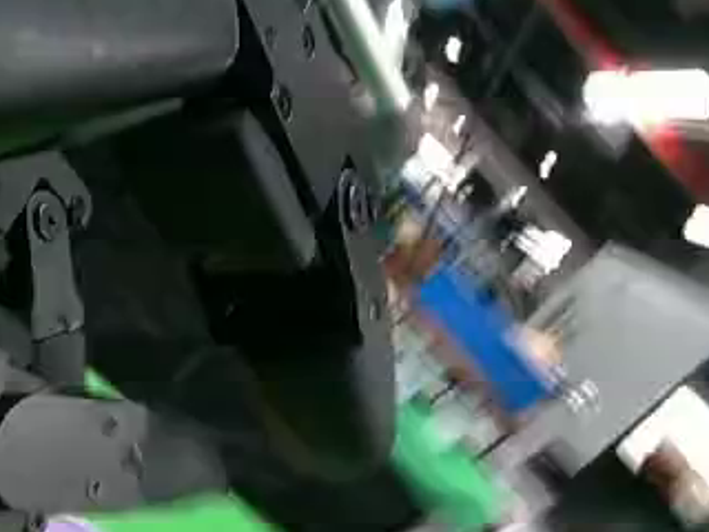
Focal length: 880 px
Query: Roughly how much farther back than the surface at (187, 400) is the surface at (450, 289)? (Unit: metres)
Result: 0.17 m
Query: 2 m — is the surface at (636, 96) closer than that to the camera? Write 1 for yes and 0 for no.
Result: 0
Query: Which is nearer to the camera, would you say: the surface at (583, 335) or the surface at (566, 187)?
Result: the surface at (583, 335)
Query: The surface at (473, 69) further away than the surface at (641, 309)? Write 1 for yes and 0 for no.
Result: 1
Query: What is the distance between the surface at (566, 187) and the surface at (636, 96), measured point to point? (Unit: metres)
Result: 0.73 m
Query: how far apart the surface at (450, 289) and the surface at (187, 400)
(Unit: metres)
Result: 0.40 m
